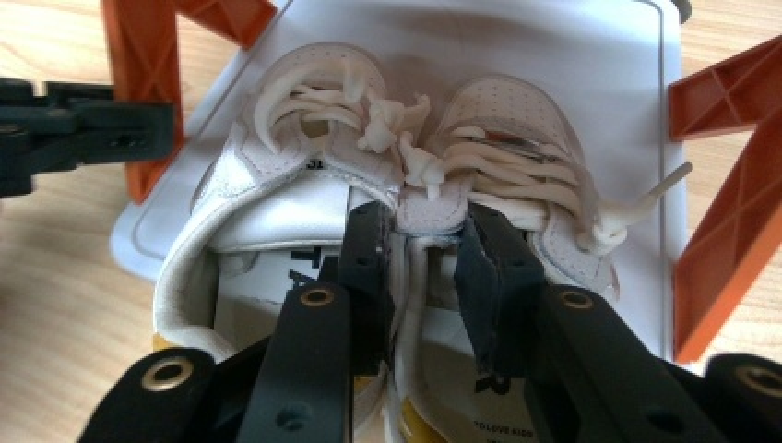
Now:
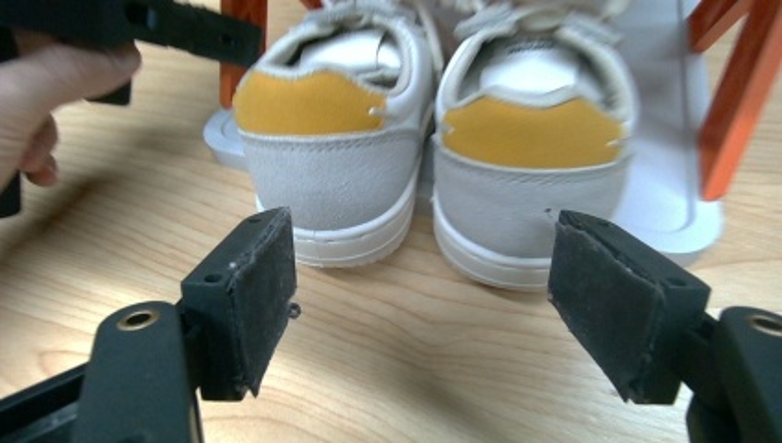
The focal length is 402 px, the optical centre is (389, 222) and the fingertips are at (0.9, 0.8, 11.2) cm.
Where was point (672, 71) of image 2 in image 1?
[649, 160]
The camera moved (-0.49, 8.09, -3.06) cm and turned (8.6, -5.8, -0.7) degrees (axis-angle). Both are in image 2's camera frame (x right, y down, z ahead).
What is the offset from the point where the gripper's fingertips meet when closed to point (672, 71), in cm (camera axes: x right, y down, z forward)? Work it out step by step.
Same point in image 1: (649, 160)
Lens distortion: small
Without the rotation = (649, 160) rotated by (-8.6, 5.8, 0.7) degrees = (708, 222)
Parallax in y = 222 − 71 = 151 px
Pixels from centre = 222 − 222 = 0 px
Depth = (focal length × move down − pixels from centre × move ahead) / parallax = (402 × 8.09 − 0 × (-3.06)) / 151 = (3252.18 − 0) / 151 = 3252.18 / 151 = 21.5 cm
Right of the camera ≈ 15.3 cm
Down from the camera ≈ -8.2 cm
Offset = (right, down, depth) − fingertips = (15.3, -8.2, 21.5) − (0.9, 0.8, 11.2) = (14.4, -9.0, 10.3) cm
Between the fingers? no
